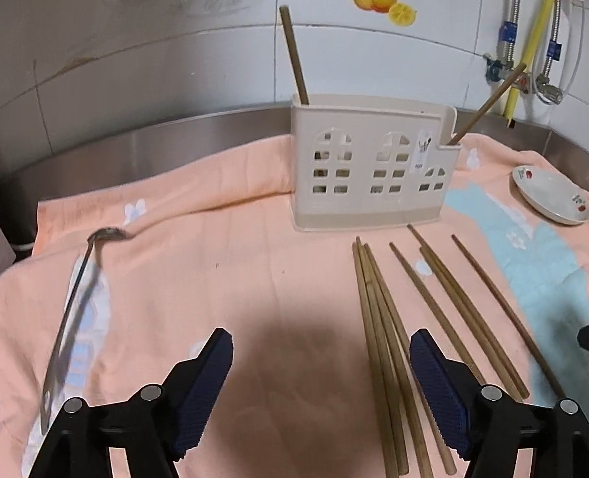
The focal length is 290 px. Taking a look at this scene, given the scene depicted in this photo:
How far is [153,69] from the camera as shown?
28.9 cm

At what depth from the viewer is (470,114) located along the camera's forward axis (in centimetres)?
40.7

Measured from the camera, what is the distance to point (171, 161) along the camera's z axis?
0.34 meters

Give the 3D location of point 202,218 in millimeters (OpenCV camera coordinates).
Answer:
(-110, -25, 340)

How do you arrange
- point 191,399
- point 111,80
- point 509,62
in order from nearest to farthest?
point 191,399
point 111,80
point 509,62

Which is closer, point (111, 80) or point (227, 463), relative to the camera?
point (227, 463)

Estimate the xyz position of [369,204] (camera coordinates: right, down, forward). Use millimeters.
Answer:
(82, -38, 314)

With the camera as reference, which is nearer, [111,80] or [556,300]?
[556,300]

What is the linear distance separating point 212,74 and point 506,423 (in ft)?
1.31

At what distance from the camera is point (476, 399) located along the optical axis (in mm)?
61

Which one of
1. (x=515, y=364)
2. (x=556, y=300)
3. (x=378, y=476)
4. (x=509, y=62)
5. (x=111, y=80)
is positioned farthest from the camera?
(x=509, y=62)

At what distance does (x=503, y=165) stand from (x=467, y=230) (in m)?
0.25

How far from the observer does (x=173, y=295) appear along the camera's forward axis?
258mm

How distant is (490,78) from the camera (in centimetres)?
38.1

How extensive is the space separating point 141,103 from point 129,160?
0.244ft

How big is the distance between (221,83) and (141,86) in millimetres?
103

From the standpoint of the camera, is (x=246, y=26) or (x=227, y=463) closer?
(x=227, y=463)

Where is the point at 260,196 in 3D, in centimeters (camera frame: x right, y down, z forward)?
(-4.4, -5.6, 38.1)

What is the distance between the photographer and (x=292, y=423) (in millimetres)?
172

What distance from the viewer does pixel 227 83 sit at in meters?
0.33

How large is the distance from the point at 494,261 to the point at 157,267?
1.250 ft

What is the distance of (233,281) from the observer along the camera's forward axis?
27.2cm

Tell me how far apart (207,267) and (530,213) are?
493 mm
